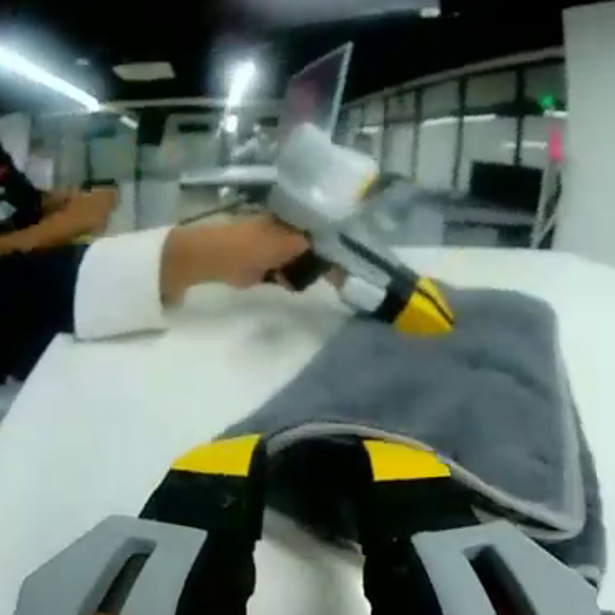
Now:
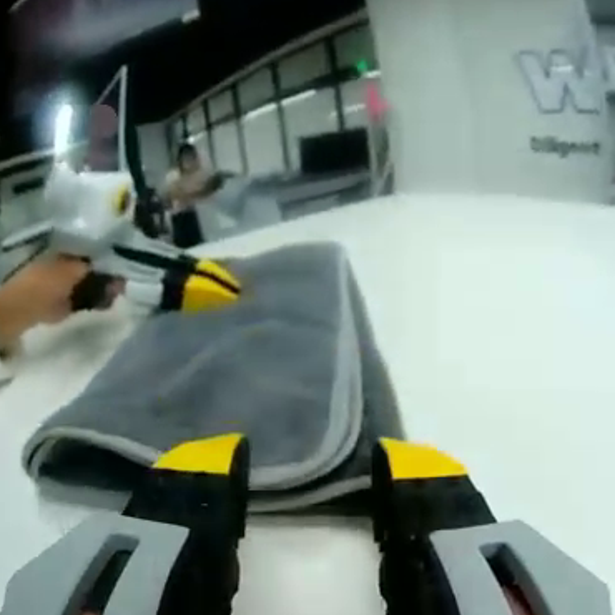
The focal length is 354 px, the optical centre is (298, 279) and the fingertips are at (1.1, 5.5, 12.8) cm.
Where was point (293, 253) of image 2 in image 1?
[507, 300]
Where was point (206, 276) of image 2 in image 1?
[426, 297]
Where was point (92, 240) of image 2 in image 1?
[323, 218]
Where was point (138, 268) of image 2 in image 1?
[364, 265]
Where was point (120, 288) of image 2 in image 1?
[336, 279]
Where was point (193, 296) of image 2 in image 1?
[412, 315]
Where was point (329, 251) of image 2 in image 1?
[544, 311]
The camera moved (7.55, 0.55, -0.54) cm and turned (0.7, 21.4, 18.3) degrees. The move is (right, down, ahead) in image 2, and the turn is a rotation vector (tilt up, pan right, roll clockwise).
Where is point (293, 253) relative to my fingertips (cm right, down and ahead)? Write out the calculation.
Same point in image 1: (507, 300)
Lens distortion: too large to triangulate
Depth: about 36.1 cm
Right of the camera = (x - centre x) * depth / focal length = (293 - 298) * 36.1 / 354 = -0.5 cm
Down from the camera = (y - centre y) * depth / focal length = (253 - 279) * 36.1 / 354 = -2.7 cm
From the fingertips = (right, down, depth) - fingertips = (-0.5, -2.7, 36.1) - (1.1, 5.5, 12.8) = (-1.6, -8.2, 23.3) cm
Between the fingers? no
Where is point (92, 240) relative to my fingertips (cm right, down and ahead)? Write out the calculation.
Same point in image 1: (323, 218)
Lens distortion: too large to triangulate
Depth: about 25.4 cm
Right of the camera: about -17.0 cm
Down from the camera: about -3.2 cm
From the fingertips = (right, down, depth) - fingertips = (-17.0, -3.2, 25.4) - (1.1, 5.5, 12.8) = (-18.1, -8.7, 12.6) cm
Between the fingers? no
